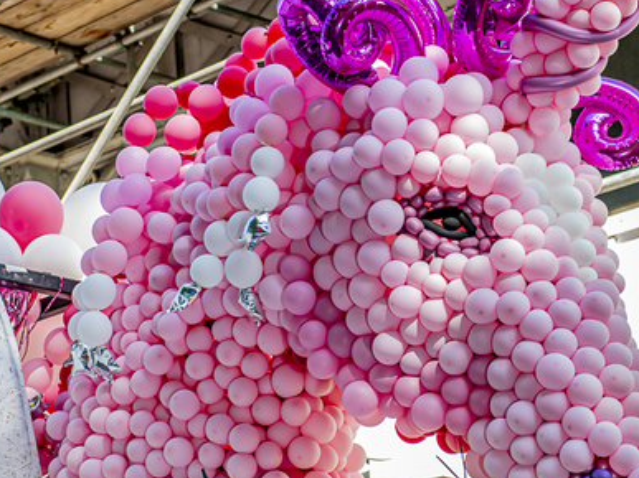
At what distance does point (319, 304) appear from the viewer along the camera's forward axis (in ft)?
10.6

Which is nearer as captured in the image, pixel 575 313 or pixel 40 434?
pixel 575 313

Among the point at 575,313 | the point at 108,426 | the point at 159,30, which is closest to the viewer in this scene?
the point at 575,313

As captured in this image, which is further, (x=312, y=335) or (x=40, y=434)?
(x=40, y=434)

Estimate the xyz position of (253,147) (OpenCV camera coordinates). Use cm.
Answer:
(-15, -21, 329)

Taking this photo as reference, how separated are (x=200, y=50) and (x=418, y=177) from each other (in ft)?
25.6

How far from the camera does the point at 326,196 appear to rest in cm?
313

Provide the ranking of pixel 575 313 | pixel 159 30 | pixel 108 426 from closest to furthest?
pixel 575 313
pixel 108 426
pixel 159 30

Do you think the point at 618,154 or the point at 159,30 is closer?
the point at 618,154

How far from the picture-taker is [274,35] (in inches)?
148

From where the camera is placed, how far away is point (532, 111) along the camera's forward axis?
329 cm

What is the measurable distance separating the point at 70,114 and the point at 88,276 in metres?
7.92

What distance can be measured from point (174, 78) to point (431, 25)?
7494 mm

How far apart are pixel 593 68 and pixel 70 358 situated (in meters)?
1.68

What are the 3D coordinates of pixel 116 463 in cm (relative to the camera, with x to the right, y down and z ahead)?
(-49, 54, 337)

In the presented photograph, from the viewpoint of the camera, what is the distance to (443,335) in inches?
120

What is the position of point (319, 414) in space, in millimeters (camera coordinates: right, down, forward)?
(0, 419, 3345)

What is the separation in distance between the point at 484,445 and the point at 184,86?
1.86 metres

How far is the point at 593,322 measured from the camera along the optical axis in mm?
2914

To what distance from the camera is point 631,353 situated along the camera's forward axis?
2974mm

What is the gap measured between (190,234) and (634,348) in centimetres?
111

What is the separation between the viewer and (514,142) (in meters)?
3.19

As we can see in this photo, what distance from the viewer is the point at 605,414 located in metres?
2.82
